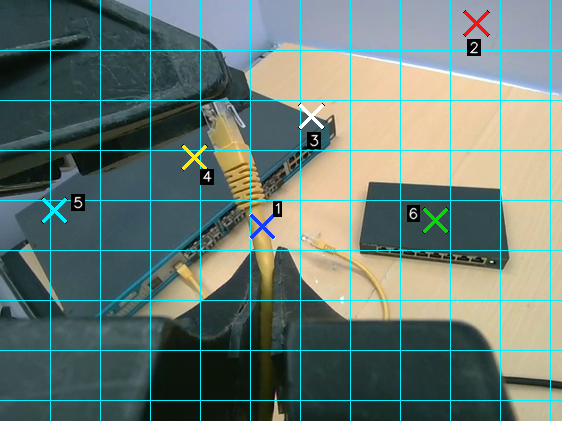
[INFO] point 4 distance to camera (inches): 21.5
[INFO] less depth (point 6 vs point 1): point 1
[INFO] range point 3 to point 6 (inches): 10.0
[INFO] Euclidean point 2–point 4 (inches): 19.5
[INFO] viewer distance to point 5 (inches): 21.1
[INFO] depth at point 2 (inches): 21.5
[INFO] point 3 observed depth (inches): 21.7
